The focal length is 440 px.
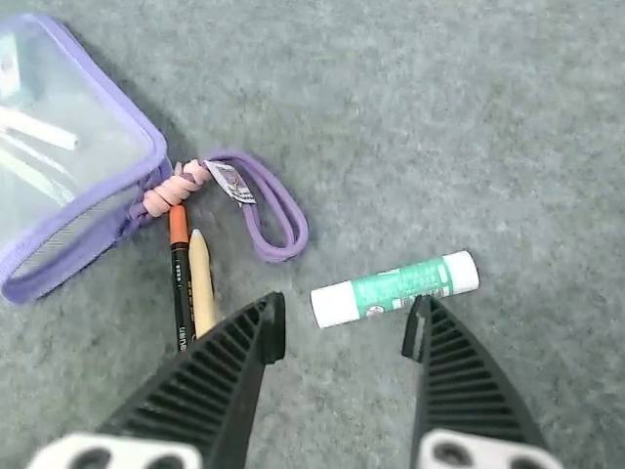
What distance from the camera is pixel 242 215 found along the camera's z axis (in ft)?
0.88

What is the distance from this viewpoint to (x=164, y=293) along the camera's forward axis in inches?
10.04

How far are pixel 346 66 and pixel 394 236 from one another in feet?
0.45

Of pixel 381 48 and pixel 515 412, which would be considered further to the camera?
pixel 381 48

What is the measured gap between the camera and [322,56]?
1.040 ft

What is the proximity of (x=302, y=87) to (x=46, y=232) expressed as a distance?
0.18 m

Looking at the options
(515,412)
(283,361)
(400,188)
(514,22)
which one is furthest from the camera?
(514,22)

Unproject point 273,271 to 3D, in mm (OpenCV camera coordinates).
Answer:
(-27, 21, 250)

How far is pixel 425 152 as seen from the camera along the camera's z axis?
0.885 ft

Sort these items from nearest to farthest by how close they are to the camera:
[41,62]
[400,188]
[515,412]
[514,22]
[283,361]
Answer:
1. [515,412]
2. [283,361]
3. [400,188]
4. [514,22]
5. [41,62]

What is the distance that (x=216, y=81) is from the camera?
1.057ft

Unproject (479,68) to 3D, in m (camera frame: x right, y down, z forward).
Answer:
(0.103, -0.109, 0.291)

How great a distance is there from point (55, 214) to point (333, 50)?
8.29 inches

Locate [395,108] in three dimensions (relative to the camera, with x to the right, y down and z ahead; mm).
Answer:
(48, -82, 288)

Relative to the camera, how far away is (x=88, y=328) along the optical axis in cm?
25.3

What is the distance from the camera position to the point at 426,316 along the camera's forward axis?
0.12m

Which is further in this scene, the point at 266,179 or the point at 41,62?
the point at 41,62

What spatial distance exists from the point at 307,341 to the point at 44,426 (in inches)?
5.83

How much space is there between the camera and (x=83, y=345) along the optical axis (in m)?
0.25

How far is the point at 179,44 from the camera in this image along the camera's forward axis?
1.131ft

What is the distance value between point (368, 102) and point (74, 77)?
0.768ft

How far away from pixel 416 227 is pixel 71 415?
0.698ft

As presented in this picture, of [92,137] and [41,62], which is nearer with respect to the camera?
[92,137]
